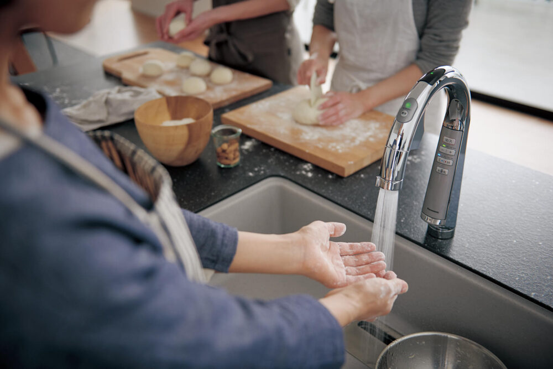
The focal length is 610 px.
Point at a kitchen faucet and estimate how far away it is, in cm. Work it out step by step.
Location: (444, 152)
Endpoints: (429, 234), (436, 68)
Size in pixels = √((436 − 429)² + (234 − 68)²) = 166 px
Real size ≈ 29.8 cm
Depth = focal length × real size / size in pixels = 610 × 29.8 / 166 = 109.5 cm
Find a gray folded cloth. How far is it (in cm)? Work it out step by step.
Location: (109, 107)
Endpoints: (69, 119), (156, 91)
Size in pixels = √((156 − 69)² + (119 − 91)²) = 91 px
Real size ≈ 24.2 cm
Depth = focal length × real size / size in pixels = 610 × 24.2 / 91 = 162.2 cm
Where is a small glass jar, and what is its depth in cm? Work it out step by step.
Location: (227, 145)
Endpoints: (224, 124), (229, 167)
Size in pixels = √((229 − 224)² + (167 − 124)²) = 43 px
Real size ≈ 9.9 cm
Depth = focal length × real size / size in pixels = 610 × 9.9 / 43 = 140.4 cm
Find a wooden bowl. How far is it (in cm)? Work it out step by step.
Location: (175, 135)
Endpoints: (136, 126), (210, 130)
Size in pixels = √((210 − 136)² + (130 − 126)²) = 74 px
Real size ≈ 16.9 cm
Depth = focal length × real size / size in pixels = 610 × 16.9 / 74 = 139.3 cm
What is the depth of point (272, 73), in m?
2.03
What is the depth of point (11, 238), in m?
0.72
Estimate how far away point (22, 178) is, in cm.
73.0
